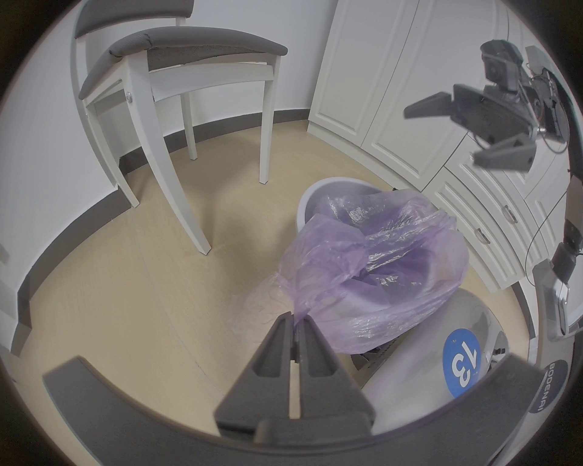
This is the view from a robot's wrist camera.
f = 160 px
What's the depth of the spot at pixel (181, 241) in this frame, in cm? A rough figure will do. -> Around 39 centimetres
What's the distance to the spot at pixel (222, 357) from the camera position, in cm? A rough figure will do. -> Around 26 centimetres
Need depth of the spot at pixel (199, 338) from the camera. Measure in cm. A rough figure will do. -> Around 27 centimetres
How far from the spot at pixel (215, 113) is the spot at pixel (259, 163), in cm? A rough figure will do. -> Around 42 centimetres
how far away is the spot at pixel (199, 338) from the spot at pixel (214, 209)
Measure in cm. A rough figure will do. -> Around 37 centimetres
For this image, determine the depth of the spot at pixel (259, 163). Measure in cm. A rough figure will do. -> Around 64 centimetres
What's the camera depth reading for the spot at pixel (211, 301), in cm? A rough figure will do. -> Around 32 centimetres
